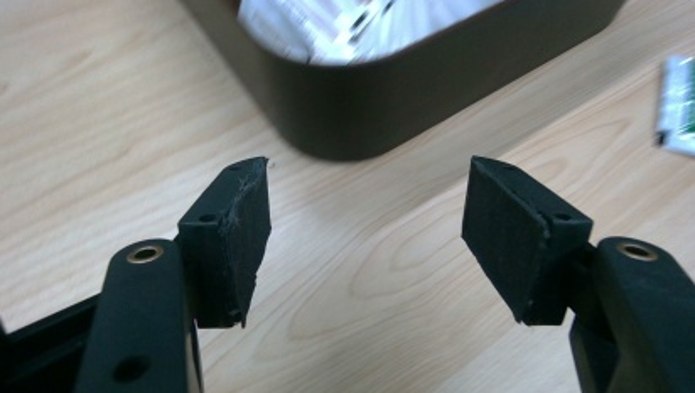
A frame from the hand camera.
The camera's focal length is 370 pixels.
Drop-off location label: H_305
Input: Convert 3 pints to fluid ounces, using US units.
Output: Three US pints equal 48 US fluid ounces.
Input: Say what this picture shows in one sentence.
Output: Two black gripper fingers are held open above a light wood-grain surface, with a dark container of whitish items beyond them.
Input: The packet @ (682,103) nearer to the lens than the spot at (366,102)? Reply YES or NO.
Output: NO
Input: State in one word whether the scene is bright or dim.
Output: Bright
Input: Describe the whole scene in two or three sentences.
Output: A pair of black gripper jaws reaches in from the bottom of the view over a pale wood-grain surface. Beyond them is a dark, round-cornered container holding shiny, whitish items that look like packets. A small silver and green item lies at the right edge.
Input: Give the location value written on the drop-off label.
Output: H_305
